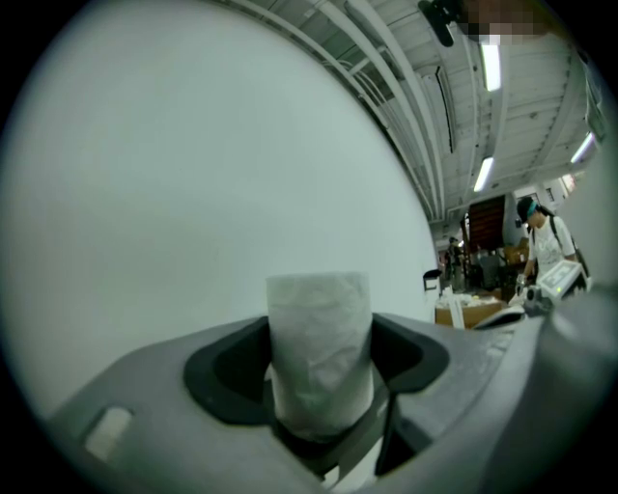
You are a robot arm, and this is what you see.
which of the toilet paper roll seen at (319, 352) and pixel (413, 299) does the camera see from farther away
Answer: pixel (413, 299)
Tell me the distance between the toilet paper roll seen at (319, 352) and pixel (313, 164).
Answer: roughly 0.306 metres
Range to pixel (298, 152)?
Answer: roughly 0.252 metres
